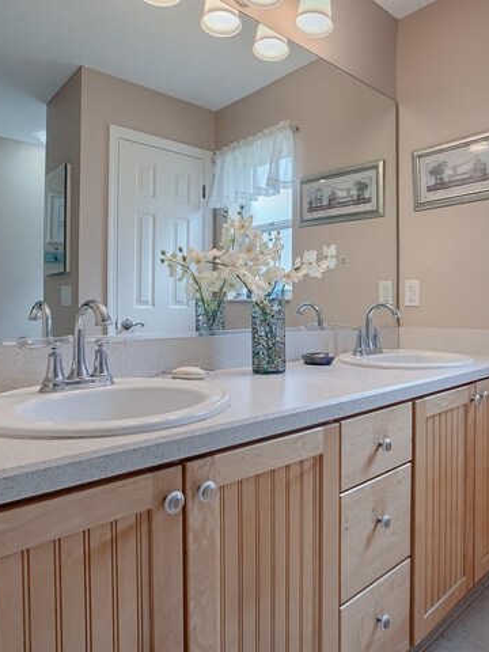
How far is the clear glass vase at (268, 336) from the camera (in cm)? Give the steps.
Opposite edges: (268, 299), (268, 374)
Physical size ≈ 22.9 cm
Size in pixels = 374 − 299 = 75 px
Focal length ≈ 480 px
Distance = focal length × physical size ÷ size in pixels = 480 × 22.9 ÷ 75 = 146.6 cm
